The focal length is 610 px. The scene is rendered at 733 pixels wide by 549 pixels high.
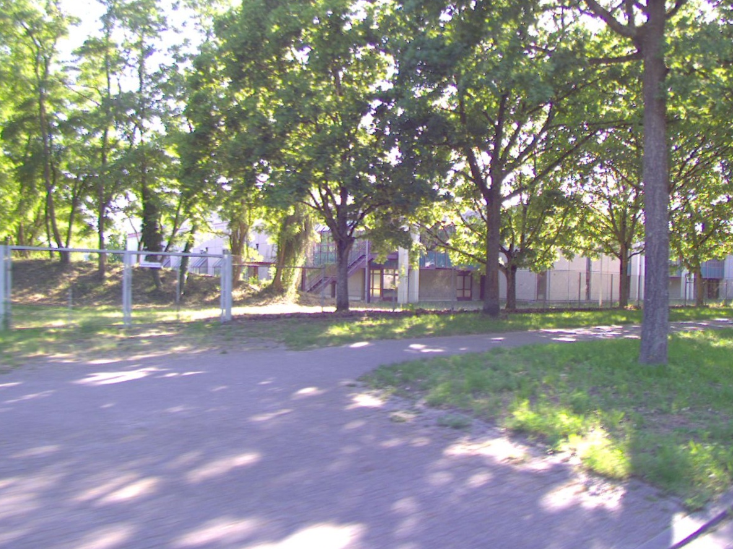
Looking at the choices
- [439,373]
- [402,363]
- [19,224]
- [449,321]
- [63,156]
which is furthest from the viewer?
[19,224]

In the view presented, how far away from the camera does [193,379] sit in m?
7.88

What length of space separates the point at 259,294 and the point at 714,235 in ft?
100

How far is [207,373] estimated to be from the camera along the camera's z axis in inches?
332

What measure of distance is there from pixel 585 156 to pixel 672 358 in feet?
55.4

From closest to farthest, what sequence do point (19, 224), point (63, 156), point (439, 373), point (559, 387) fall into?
point (559, 387) → point (439, 373) → point (63, 156) → point (19, 224)

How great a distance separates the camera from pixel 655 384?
782 centimetres

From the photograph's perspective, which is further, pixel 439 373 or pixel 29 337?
pixel 29 337

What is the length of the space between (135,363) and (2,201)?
29632 mm

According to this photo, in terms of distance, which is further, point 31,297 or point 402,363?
point 31,297

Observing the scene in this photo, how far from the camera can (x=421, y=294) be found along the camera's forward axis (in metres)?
51.2

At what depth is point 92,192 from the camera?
34063 millimetres

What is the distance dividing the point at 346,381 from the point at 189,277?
26.4 m

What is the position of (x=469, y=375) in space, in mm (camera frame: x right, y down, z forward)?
(1286, 1224, 7712)

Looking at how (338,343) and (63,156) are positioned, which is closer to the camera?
(338,343)

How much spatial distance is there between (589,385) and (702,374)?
82.8 inches

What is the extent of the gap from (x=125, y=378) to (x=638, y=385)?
21.8ft

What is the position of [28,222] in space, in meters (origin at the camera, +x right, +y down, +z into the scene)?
(-22.80, -3.40, 40.89)

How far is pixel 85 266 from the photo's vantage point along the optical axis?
3102 cm

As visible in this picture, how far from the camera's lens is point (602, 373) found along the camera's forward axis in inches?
342

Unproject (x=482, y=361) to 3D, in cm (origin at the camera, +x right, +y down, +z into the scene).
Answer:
(176, 127, 935)

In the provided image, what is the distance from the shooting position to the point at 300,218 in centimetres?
3540

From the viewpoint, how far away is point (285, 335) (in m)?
12.5
